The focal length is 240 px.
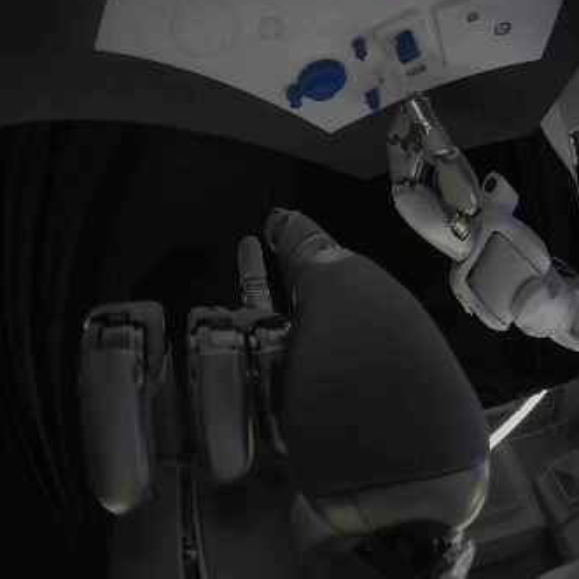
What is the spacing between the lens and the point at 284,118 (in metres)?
0.35

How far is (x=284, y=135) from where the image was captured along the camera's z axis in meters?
0.41

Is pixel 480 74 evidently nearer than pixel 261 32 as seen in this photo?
No

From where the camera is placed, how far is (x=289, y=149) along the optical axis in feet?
1.58

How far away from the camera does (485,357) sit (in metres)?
0.87

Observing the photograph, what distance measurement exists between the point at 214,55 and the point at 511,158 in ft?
4.47

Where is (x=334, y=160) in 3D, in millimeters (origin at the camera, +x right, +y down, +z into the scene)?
(121, -283, 594)

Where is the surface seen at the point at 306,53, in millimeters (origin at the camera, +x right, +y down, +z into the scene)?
(15, -214, 213)

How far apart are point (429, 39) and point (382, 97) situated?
0.13 metres

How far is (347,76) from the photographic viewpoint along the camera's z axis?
0.26m

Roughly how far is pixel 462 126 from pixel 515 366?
1.08m

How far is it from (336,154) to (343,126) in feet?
0.49

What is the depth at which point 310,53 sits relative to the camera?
214 mm

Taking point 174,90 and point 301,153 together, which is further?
point 301,153

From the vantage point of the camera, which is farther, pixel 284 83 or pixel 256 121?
pixel 256 121

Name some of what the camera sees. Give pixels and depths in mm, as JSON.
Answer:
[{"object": "gear", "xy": [315, 83], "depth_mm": 246}]

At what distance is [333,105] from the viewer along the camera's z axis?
0.33 metres

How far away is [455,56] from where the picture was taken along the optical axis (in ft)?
0.65
